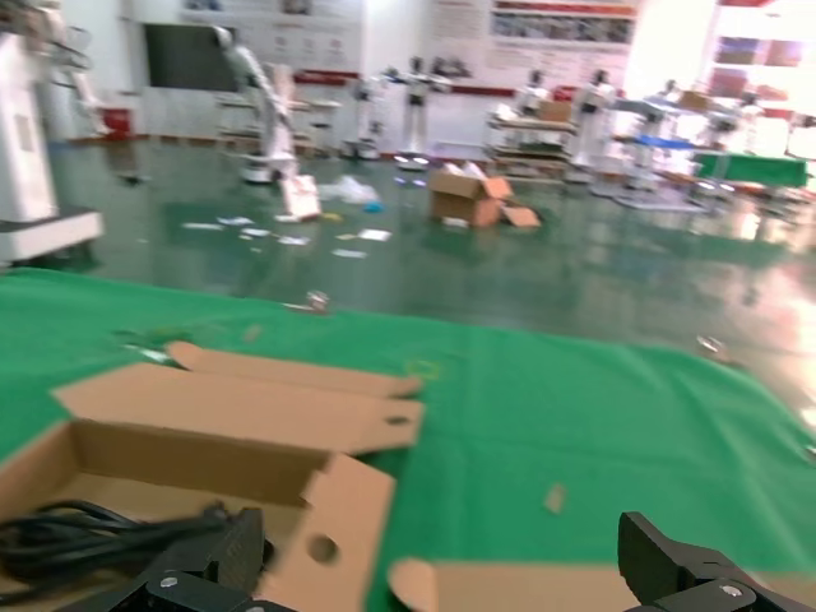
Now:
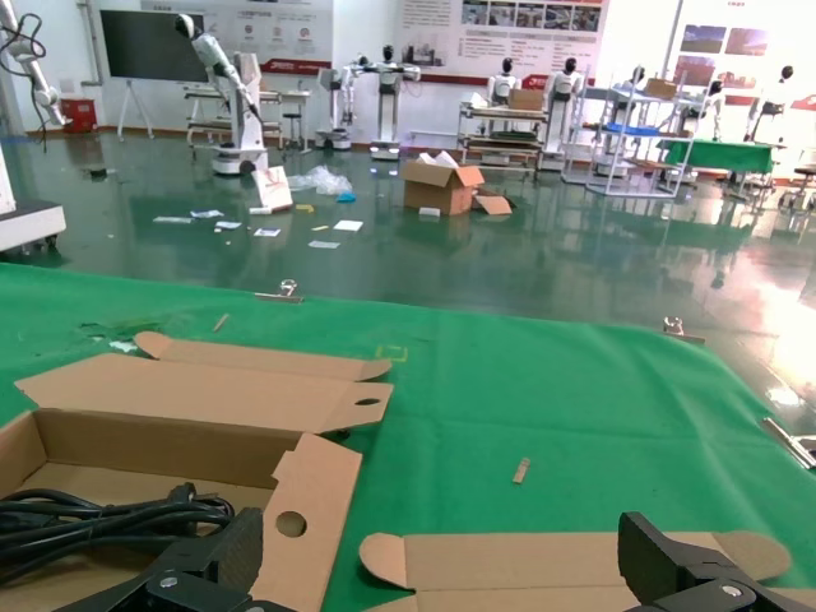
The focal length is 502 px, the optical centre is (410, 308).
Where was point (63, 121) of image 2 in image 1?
[102, 130]
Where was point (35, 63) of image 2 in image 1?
[81, 75]
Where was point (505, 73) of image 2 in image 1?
[533, 84]
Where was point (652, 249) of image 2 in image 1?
[680, 263]
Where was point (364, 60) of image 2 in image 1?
[393, 72]
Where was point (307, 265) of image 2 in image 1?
[333, 274]
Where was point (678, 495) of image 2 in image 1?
[722, 530]
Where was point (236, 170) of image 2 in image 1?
[265, 178]
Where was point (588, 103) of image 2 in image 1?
[618, 115]
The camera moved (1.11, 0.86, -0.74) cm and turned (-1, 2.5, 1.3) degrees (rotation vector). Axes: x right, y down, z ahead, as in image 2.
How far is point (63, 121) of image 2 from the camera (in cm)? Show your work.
Same point in image 1: (102, 130)
Lens distortion: small
Corrected for the turn = (102, 130) rotated by (1, -2.5, -1.3) degrees = (65, 122)
Shift in x = 65 − 63 = 2 px, too small to triangulate
Estimated depth ≈ 277.7 cm
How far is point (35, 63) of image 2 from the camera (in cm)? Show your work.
Same point in image 1: (81, 75)
Lens distortion: small
Corrected for the turn = (81, 75) rotated by (1, -2.5, -1.3) degrees = (40, 65)
Shift in x = 40 − 35 = 5 px, too small to triangulate
Estimated depth ≈ 247.9 cm
